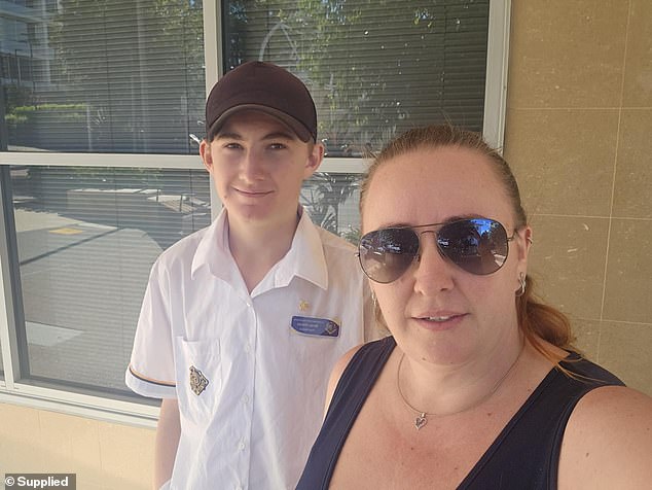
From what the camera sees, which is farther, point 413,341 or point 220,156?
point 220,156

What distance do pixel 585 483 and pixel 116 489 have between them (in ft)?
9.20

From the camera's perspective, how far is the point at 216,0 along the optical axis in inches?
89.3

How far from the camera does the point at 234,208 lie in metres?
1.32

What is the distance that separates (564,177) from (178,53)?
5.78 feet

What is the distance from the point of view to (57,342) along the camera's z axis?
2.99 meters

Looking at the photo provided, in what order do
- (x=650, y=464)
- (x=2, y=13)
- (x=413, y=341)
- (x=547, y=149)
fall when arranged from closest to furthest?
(x=650, y=464) < (x=413, y=341) < (x=547, y=149) < (x=2, y=13)

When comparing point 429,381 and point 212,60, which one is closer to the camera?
point 429,381

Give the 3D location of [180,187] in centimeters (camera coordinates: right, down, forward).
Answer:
(-71, -28, 255)

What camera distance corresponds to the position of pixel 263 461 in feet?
4.25

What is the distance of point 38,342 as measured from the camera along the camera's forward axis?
119 inches

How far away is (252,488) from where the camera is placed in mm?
1294

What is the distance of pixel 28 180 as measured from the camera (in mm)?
2822

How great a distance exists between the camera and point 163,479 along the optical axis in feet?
4.93

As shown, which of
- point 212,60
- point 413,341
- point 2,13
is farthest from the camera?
point 2,13

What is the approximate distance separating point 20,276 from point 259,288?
2.26 metres

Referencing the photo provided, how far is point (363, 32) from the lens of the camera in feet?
7.16

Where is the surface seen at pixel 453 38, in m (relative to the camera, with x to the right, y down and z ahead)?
(0.50, -0.81, 2.07)

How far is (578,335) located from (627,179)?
0.59 m

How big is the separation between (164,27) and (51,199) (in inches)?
44.0

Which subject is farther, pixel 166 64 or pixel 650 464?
pixel 166 64

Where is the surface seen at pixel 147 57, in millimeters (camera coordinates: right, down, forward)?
(-846, -890, 2486)

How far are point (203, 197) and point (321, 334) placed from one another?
141 centimetres
